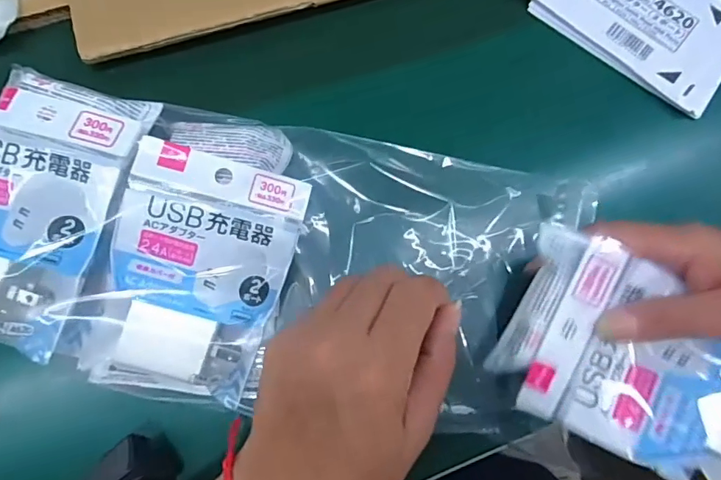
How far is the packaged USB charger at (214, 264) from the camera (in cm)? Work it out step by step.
Edges: (231, 124), (172, 391)
Physical size ≈ 15.4 cm
Size in pixels = √((231 − 172)² + (391 − 124)²) = 273 px
Focal length ≈ 480 px
Distance from the camera = focal length × physical size / size in pixels = 480 × 15.4 / 273 = 27.1 cm
